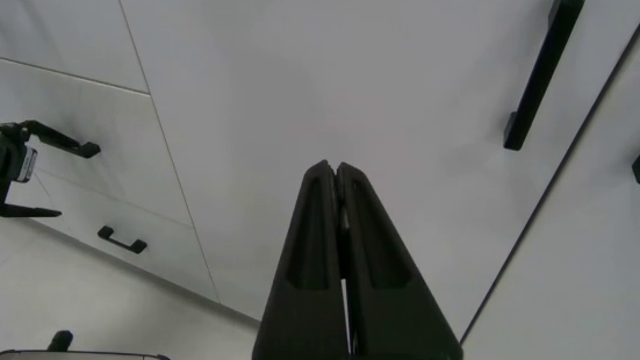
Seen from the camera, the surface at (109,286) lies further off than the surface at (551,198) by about 20.4 inches.
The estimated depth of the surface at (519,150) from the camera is 10.8 inches.
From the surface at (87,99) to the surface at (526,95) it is 18.0 inches.
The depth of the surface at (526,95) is 9.1 inches.
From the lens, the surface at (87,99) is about 17.5 inches away.
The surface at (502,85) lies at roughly 9.9 inches from the camera.
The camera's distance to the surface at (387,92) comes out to 11.2 inches.
